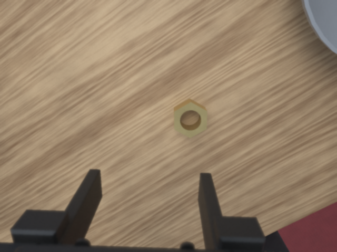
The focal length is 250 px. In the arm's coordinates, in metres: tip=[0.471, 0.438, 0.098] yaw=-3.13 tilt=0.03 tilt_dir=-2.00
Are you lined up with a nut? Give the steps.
Nut: at (192, 127)
Going straight down, the gripper lands at: (158, 119)
Offset right in the picture ≈ 0.035 m
Offset up in the picture ≈ -0.004 m
Picture right, in the arm's axes = (cos(yaw), sin(yaw)) = (cos(-3.13), sin(-3.13)) = (-1.000, -0.012)
Picture up, in the arm's axes = (-sin(yaw), cos(yaw)) = (0.012, -1.000)
Move = offset right × picture right + offset up × picture up = 0.035 × (-1.000, -0.012) + (-0.004) × (0.012, -1.000) = (-0.035, 0.004) m
Goal = tip + move = (0.471, 0.438) + (-0.035, 0.004) = (0.436, 0.442) m
Length of the move = √((-0.035)² + 0.004²) = 0.035 m
Lined up (within 0.02 m)? 0.035 ≥ 0.02, so no
